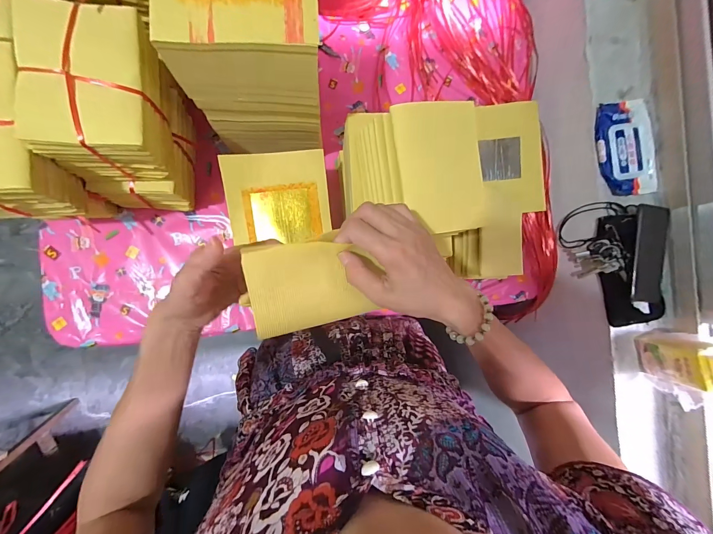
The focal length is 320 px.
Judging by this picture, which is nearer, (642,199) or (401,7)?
(642,199)

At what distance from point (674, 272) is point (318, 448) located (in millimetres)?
686

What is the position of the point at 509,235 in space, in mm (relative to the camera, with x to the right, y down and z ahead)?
(300, -62, 625)

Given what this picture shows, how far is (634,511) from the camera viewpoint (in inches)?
8.67

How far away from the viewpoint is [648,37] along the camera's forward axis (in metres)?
0.59

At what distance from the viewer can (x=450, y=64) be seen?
0.70 m

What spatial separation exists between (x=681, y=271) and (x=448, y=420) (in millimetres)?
584

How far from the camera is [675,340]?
511 mm

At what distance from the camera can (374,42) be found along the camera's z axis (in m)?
0.67

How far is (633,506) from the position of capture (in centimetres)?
22.3

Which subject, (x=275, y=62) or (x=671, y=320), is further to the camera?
(x=671, y=320)

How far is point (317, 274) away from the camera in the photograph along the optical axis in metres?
0.31

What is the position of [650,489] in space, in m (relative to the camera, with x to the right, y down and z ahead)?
(0.222, 0.168, 0.241)

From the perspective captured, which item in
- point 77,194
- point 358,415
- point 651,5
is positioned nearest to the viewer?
point 358,415

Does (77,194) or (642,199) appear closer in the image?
(77,194)

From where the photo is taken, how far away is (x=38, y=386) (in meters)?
1.21

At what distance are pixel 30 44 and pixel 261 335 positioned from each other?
0.41 meters

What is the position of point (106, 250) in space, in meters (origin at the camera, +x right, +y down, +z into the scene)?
(-0.454, -0.029, 0.581)

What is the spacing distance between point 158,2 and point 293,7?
13.0cm

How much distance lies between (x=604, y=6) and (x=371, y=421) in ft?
2.76

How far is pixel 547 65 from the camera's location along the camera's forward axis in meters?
0.69

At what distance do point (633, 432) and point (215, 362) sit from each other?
136.7 cm

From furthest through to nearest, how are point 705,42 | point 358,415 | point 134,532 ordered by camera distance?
point 705,42 → point 134,532 → point 358,415
